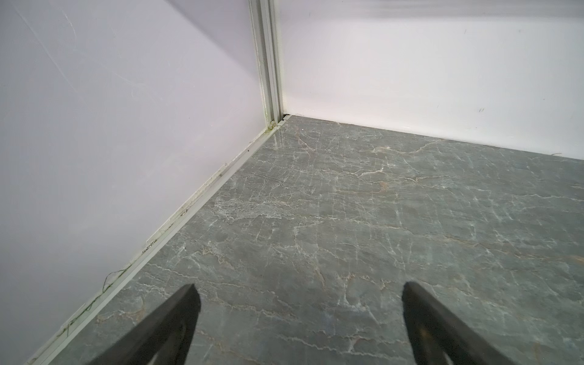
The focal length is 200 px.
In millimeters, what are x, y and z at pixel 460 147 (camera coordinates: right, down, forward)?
(278, -50, 344)

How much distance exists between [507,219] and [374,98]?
0.271 metres

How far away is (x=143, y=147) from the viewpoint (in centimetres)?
26.4

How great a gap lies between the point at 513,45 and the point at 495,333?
35.5 centimetres

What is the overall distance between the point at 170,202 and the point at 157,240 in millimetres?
53

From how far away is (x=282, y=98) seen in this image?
49.0cm

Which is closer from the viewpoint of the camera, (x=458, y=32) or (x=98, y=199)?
(x=98, y=199)

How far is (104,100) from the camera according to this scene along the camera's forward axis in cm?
22.0

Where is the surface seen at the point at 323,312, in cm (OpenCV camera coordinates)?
(2.5, 11.0, 18.1)

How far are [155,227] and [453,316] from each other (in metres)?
0.343

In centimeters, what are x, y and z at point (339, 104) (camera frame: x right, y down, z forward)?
(9.7, -15.1, 44.1)

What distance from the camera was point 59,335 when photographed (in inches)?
8.20

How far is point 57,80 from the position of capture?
187 mm

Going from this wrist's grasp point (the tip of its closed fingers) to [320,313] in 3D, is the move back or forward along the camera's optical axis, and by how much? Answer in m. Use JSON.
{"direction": "forward", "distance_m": 0.086}

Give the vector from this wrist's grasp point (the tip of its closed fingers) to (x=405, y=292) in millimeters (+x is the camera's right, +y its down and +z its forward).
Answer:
(49, -5, -4)

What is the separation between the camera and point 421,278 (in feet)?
0.642

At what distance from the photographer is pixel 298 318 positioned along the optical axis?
0.179 metres

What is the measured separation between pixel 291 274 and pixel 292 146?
0.742 ft

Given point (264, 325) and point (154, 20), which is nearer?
point (264, 325)

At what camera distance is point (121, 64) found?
0.226 meters

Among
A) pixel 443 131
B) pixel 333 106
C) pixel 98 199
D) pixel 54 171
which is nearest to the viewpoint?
pixel 54 171

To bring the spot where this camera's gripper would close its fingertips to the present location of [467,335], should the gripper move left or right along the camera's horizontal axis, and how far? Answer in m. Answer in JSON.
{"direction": "right", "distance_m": 0.053}

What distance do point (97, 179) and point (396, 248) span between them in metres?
0.336

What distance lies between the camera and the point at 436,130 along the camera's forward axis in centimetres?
38.4

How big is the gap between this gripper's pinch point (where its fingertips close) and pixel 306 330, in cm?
10.3

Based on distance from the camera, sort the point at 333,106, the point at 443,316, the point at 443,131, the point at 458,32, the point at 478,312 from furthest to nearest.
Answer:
the point at 333,106
the point at 443,131
the point at 458,32
the point at 478,312
the point at 443,316

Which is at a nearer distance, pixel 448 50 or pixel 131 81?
pixel 131 81
